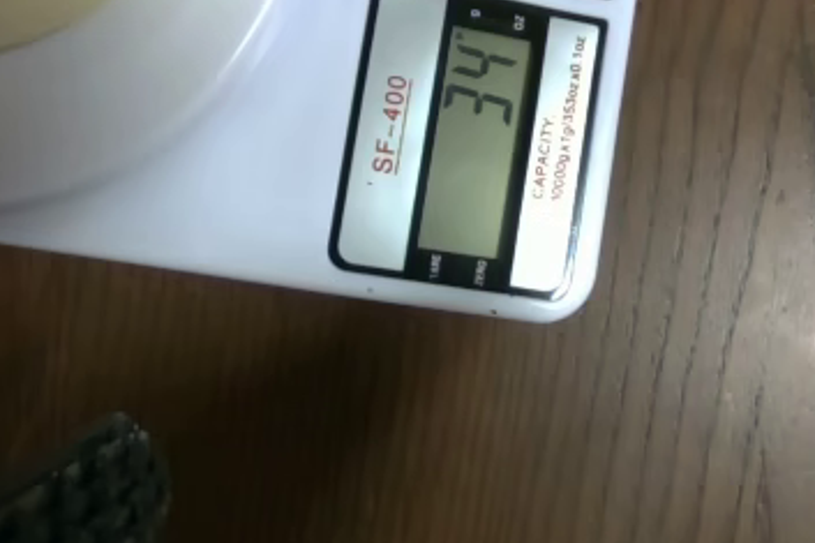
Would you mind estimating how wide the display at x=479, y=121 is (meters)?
roughly 0.019 meters
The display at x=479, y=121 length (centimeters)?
roughly 5.1 centimeters
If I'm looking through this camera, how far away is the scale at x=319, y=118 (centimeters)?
roughly 16.7 centimeters
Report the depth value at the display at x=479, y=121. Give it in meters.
roughly 0.175 meters
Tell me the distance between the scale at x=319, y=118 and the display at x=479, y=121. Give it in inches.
roughly 1.4 inches
